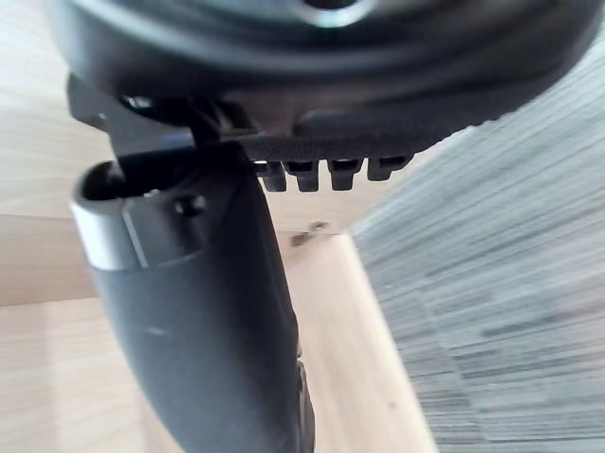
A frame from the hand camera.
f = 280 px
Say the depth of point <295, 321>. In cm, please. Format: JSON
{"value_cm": 8.5}
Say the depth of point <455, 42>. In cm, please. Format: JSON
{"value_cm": 4.2}
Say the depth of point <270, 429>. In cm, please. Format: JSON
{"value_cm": 6.8}
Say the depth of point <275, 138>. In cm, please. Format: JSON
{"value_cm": 6.4}
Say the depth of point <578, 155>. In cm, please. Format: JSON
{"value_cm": 47.6}
